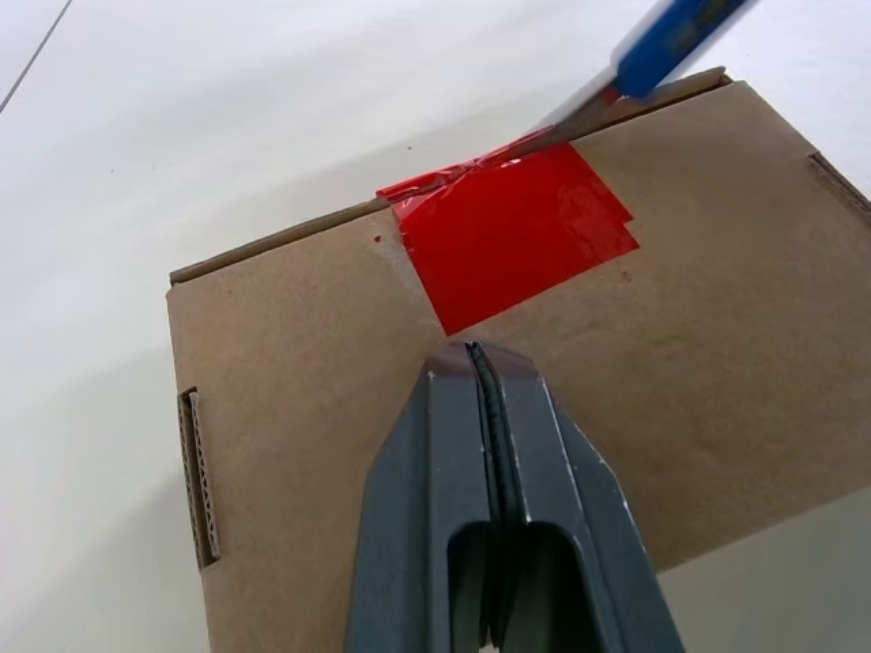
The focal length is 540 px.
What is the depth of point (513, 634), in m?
0.065
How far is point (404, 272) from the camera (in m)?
0.120
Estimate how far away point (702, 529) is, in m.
0.087
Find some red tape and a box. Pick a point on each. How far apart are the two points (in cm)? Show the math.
Red tape: pixel (504, 230), depth: about 12.4 cm
Box: pixel (705, 353), depth: about 10.1 cm
Difference in the image plane: about 4.5 cm
Depth difference = 12.4 - 10.1 = 2.3 cm
Total distance = sqrt(difference in the image plane^2 + depth difference^2) = sqrt(4.5^2 + 2.3^2) = 5.1 cm
